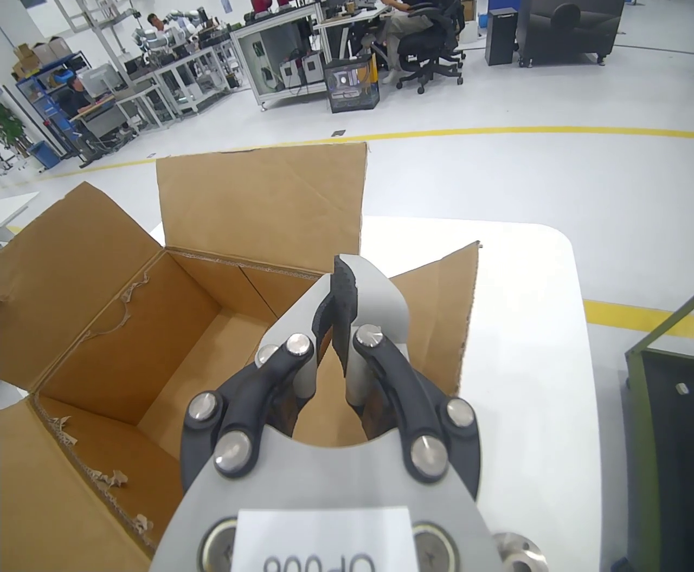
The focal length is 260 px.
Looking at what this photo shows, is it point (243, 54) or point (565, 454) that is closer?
point (565, 454)

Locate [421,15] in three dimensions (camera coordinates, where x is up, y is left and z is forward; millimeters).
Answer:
(2388, -794, 2155)

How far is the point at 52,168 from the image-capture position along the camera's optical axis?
453.7cm

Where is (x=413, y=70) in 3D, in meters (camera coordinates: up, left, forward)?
(2.206, -0.842, 2.617)

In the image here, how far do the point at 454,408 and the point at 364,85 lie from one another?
3.039m

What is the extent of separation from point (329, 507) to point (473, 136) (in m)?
2.258

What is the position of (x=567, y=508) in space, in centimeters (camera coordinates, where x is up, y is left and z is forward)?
(-21.7, -22.2, 21.4)

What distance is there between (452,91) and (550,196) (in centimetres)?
176.0

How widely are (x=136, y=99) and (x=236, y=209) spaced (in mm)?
5808

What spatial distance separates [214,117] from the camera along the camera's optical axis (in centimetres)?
374.2

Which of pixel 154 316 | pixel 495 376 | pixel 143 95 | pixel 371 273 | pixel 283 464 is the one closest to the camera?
pixel 283 464

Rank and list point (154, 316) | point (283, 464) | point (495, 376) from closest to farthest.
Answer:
point (283, 464)
point (495, 376)
point (154, 316)

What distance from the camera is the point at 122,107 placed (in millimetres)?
4182

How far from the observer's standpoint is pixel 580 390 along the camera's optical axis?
268 mm

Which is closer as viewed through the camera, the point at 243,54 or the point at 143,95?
the point at 243,54

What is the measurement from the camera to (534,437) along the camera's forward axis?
0.842ft

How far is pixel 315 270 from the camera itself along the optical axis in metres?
0.259

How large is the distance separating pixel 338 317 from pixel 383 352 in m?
0.040

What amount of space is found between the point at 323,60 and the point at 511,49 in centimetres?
199.2

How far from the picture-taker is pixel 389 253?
0.467 m

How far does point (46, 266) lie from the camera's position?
0.902 feet

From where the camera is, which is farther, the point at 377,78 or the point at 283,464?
the point at 377,78

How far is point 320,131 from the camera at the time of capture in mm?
2456
